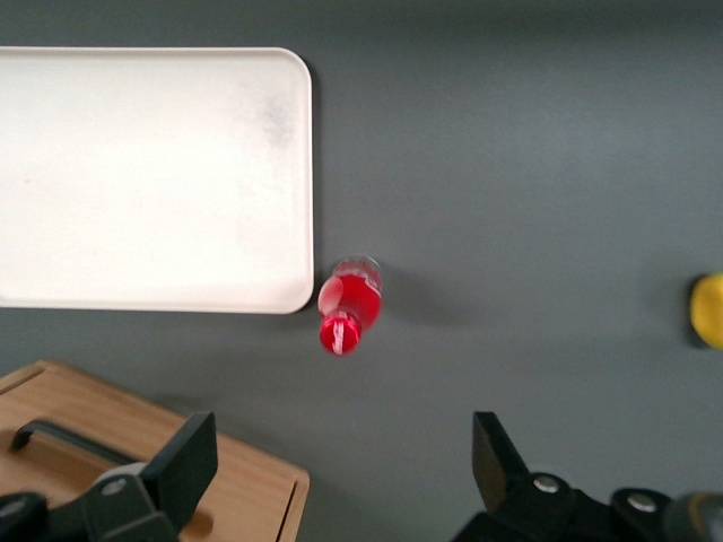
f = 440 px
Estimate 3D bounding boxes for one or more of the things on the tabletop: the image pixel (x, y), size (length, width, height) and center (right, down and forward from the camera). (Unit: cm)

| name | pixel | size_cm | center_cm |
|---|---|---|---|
| red bottle | [349, 300] | [4.5, 4.3, 17.8] | [-0.6, 1.5, 37.2] |

